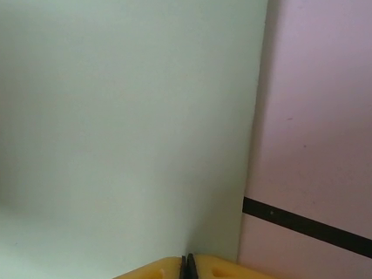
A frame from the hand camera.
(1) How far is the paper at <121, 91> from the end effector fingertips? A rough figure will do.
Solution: 2 in
